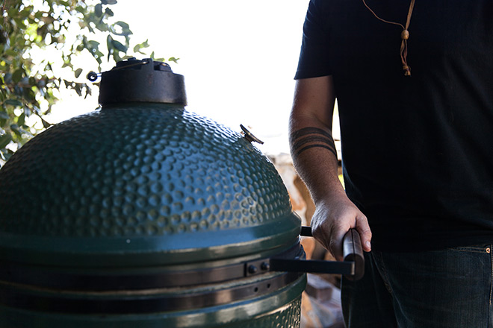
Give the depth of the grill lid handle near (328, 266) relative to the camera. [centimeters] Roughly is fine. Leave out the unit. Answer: 130
